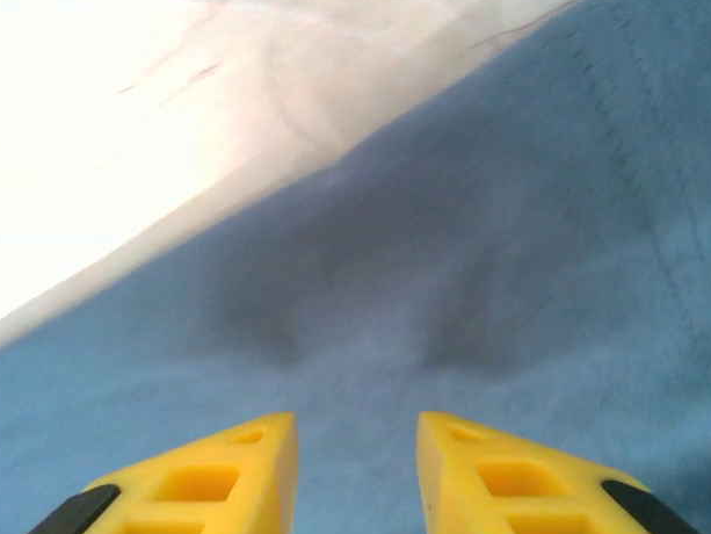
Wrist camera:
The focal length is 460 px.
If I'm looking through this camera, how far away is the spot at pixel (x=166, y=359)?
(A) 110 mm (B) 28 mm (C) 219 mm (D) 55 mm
A
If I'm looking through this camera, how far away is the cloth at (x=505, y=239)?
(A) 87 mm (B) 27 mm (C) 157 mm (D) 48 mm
A
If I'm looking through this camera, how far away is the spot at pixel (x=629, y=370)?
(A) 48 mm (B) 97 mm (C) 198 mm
B
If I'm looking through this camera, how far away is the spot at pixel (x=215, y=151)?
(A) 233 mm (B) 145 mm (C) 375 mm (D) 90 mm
D
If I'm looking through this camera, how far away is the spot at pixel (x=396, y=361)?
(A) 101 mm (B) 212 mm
A
